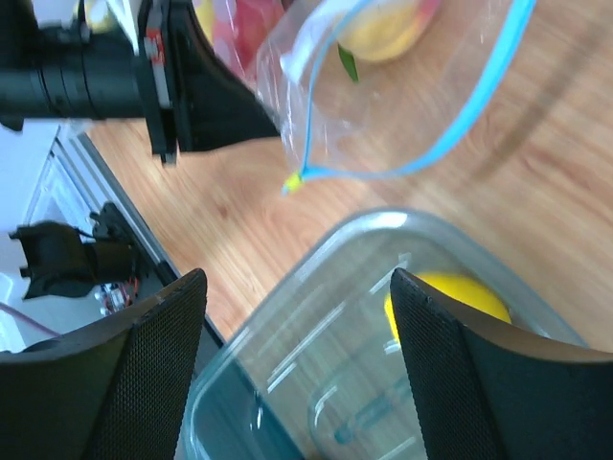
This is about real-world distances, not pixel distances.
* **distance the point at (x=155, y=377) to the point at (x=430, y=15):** 0.336 m
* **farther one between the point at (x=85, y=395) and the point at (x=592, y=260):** the point at (x=592, y=260)
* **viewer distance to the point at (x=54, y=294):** 0.435 m
